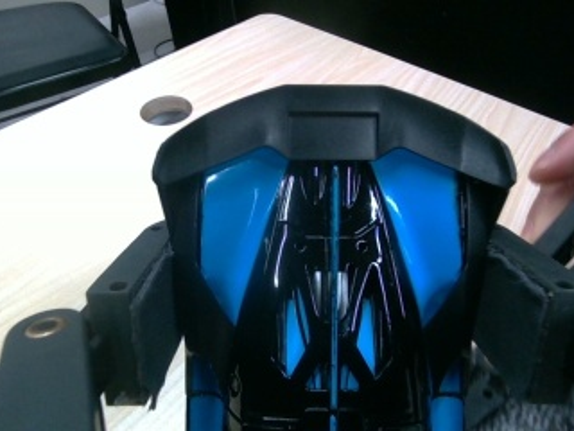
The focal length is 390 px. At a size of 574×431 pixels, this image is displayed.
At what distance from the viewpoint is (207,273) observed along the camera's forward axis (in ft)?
0.26

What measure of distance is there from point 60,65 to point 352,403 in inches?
40.55

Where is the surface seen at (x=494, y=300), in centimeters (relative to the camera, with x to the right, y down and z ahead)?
(3.9, 1.6, 7.4)

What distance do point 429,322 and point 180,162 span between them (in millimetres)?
57

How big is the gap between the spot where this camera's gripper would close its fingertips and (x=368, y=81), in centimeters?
36.0

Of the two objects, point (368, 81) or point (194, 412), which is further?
point (368, 81)

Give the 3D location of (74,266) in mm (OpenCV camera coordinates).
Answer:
(-141, 34, 256)

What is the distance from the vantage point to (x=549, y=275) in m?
0.06

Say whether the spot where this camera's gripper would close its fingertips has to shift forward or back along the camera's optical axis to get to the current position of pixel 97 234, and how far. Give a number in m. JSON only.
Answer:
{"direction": "forward", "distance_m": 0.161}

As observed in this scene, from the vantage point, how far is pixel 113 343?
66 millimetres

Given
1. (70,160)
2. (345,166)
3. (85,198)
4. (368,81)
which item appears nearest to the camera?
(345,166)

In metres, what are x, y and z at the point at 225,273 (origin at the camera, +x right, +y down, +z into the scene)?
(-0.012, 0.012, 0.077)

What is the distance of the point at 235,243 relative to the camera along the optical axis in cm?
7.6

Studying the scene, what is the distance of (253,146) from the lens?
0.241ft

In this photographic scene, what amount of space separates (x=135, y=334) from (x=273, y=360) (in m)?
0.03

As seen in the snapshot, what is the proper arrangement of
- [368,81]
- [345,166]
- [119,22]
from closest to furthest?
[345,166] < [368,81] < [119,22]

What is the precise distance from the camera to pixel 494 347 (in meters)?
0.07

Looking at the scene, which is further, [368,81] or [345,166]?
[368,81]

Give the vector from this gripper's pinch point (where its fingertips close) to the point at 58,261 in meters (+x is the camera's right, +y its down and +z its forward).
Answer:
(-0.162, 0.023, 0.144)

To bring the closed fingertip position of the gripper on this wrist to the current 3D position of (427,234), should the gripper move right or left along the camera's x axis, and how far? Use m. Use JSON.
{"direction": "right", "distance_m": 0.018}

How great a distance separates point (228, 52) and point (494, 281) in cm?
44.4

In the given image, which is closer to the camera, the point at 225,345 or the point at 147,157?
the point at 225,345

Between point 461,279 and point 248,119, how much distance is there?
0.05 meters

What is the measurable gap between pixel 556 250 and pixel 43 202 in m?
0.32

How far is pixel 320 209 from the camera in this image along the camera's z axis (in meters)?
0.07

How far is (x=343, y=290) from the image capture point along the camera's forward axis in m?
0.07

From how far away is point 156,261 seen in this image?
0.251 feet
